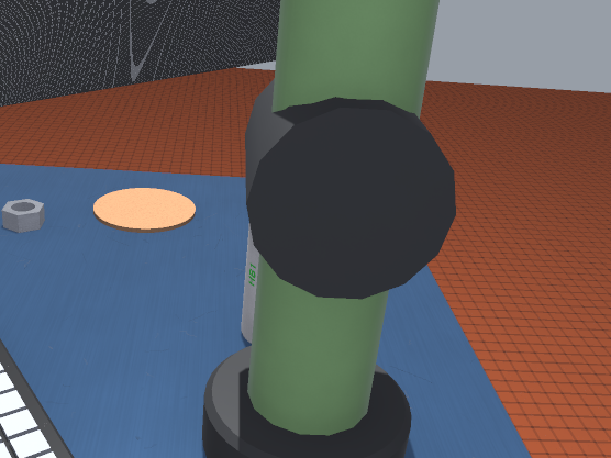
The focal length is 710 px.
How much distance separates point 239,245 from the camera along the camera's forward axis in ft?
2.054

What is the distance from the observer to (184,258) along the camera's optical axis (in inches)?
23.33

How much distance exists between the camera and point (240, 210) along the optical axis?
0.696 m

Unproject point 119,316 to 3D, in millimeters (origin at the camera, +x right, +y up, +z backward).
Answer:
(-134, -64, -503)

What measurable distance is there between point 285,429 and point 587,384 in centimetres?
177.2

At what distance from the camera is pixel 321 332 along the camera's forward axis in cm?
33.7

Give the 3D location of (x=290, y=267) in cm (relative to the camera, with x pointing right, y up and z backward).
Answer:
(-0.6, -1.7, -30.4)

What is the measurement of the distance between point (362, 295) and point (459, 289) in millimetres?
2091

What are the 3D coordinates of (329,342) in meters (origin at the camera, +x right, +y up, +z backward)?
(0.011, -0.054, -0.340)

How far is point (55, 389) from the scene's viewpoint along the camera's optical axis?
42.4 centimetres

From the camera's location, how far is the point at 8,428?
365 millimetres

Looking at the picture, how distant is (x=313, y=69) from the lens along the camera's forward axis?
288 mm

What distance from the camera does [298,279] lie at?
30.7 cm

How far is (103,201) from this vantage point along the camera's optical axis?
26.42 inches
